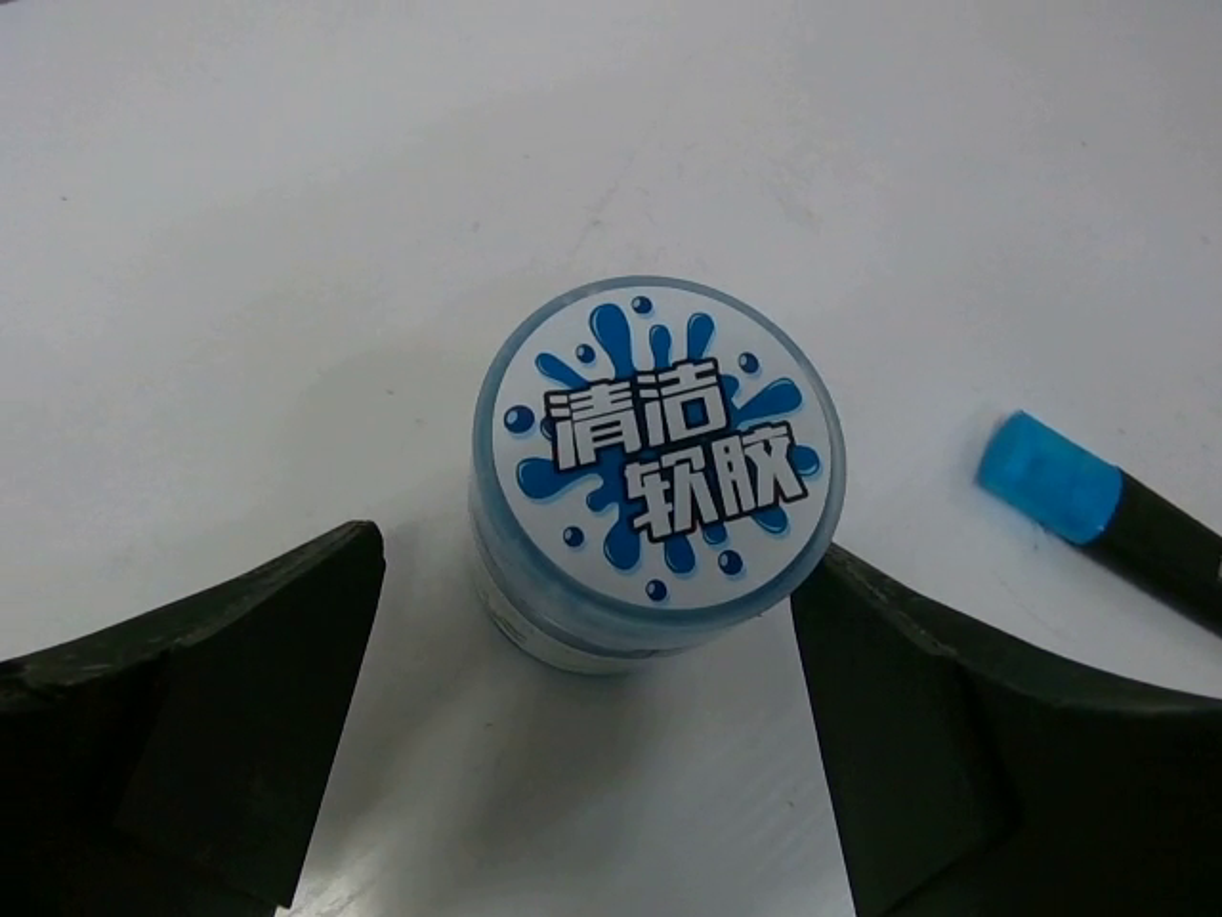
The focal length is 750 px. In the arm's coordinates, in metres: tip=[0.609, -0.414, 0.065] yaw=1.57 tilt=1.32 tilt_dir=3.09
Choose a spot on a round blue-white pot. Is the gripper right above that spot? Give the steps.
Round blue-white pot: at (653, 469)
Where the gripper would land: (580, 549)
Gap right in the picture ~ 0.005 m
Gap up in the picture ~ 0.000 m
Picture right, in the arm's axes = (cos(yaw), sin(yaw)) = (cos(1.57), sin(1.57)) = (0.001, 1.000)
Picture up, in the arm's axes = (-sin(yaw), cos(yaw)) = (-1.000, 0.001)
Move = gap right * picture right + gap up * picture up = 0.005 * (0.001, 1.000) + 0.000 * (-1.000, 0.001) = (0.000, 0.005) m
Goal = tip + move = (0.609, -0.414) + (0.000, 0.005) = (0.609, -0.409) m
Length of the move = sqrt(0.000**2 + 0.005**2) = 0.005 m
Lined up (within 0.02 m)? 0.005 < 0.02, so yes
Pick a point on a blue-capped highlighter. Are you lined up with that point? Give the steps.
Blue-capped highlighter: at (1098, 518)
Where the gripper would land: (580, 549)
Gap right in the picture ~ 0.142 m
Gap up in the picture ~ 0.024 m
Picture right, in the arm's axes = (cos(yaw), sin(yaw)) = (cos(1.57), sin(1.57)) = (0.001, 1.000)
Picture up, in the arm's axes = (-sin(yaw), cos(yaw)) = (-1.000, 0.001)
Move = gap right * picture right + gap up * picture up = 0.142 * (0.001, 1.000) + 0.024 * (-1.000, 0.001) = (-0.024, 0.142) m
Goal = tip + move = (0.609, -0.414) + (-0.024, 0.142) = (0.585, -0.272) m
Length of the move = sqrt((-0.024)**2 + 0.142**2) = 0.144 m
Lined up (within 0.02 m)? 0.144 >= 0.02, so no
